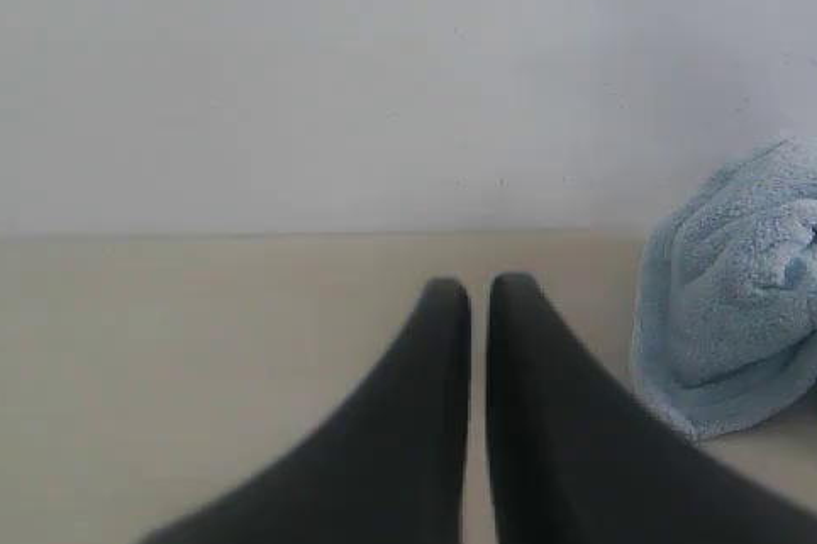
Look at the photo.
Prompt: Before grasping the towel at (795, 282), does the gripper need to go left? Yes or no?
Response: no

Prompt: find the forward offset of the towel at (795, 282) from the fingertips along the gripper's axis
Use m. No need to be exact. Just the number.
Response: 0.32

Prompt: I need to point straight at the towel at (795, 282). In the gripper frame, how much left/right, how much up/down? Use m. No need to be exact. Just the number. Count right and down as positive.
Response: 0.18, 0.16

